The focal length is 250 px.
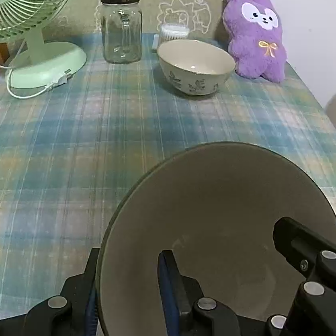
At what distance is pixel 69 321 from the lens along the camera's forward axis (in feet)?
0.204

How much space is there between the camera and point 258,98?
0.433m

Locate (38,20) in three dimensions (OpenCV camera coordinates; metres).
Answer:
(-0.183, -0.233, 0.289)

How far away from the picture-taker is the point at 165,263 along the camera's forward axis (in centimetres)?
10.3

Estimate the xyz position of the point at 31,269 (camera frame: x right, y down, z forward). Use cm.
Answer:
(-13.5, 10.1, 20.6)

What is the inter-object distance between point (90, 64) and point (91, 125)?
18.8 cm

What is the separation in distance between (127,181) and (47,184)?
9.7cm

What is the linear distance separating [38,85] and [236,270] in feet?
1.406

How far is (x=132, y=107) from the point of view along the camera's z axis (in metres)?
0.371

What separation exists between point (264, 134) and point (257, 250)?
0.888 feet

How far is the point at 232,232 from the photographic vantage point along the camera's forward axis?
0.141m

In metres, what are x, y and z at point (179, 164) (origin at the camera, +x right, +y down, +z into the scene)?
(0.006, -0.002, 0.120)

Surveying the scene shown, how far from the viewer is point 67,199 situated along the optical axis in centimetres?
26.2

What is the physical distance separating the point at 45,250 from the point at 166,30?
1.368ft

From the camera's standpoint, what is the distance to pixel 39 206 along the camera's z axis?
0.250m

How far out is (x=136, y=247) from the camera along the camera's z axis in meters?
0.108

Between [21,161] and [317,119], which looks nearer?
[21,161]

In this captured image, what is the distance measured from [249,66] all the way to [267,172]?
405 millimetres

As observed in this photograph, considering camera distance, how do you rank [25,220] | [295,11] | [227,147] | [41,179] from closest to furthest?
1. [227,147]
2. [25,220]
3. [41,179]
4. [295,11]

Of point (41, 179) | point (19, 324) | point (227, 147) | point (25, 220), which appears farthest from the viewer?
point (41, 179)

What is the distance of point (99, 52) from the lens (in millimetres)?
482

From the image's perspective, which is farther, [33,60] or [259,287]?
[33,60]

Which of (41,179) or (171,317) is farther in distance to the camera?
(41,179)
